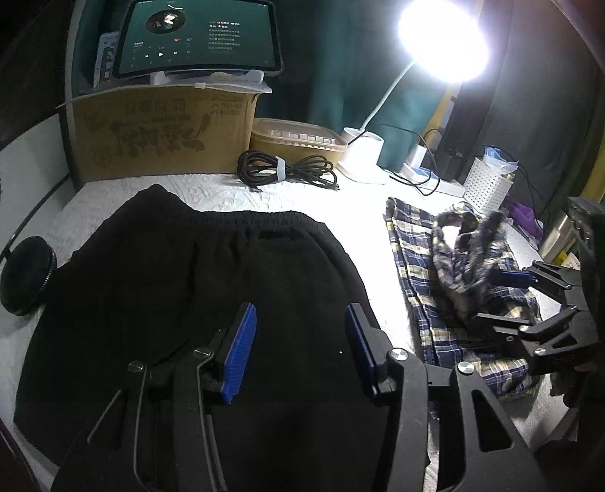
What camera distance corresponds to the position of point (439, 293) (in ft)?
0.691

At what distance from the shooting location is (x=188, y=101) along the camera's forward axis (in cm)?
21.0

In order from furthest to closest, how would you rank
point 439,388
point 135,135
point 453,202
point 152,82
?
point 453,202 → point 135,135 → point 152,82 → point 439,388

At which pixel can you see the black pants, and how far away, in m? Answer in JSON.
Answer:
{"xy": [197, 284], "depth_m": 0.158}

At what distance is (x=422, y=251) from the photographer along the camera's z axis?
10.29 inches

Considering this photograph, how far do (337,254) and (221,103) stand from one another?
22.2 cm

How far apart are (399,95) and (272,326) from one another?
1.345 ft

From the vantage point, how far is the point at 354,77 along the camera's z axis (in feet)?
1.035

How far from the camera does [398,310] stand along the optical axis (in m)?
0.201

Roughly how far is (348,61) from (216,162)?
277 mm

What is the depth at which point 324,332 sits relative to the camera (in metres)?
0.156

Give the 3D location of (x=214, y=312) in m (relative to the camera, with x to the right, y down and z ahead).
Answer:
(-0.062, 0.044, 0.149)

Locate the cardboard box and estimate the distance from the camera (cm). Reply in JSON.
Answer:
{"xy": [163, 132], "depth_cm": 22.7}

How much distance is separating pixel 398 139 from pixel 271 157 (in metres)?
0.272

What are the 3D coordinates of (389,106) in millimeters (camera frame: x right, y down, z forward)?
(157, -260, 341)

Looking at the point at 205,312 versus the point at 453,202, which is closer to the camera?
the point at 205,312

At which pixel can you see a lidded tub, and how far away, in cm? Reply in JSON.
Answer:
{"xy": [298, 137], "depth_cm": 31.9}

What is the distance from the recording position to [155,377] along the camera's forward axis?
0.062 meters

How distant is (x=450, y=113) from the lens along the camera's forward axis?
1.469ft

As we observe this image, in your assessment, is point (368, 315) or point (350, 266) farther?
point (350, 266)
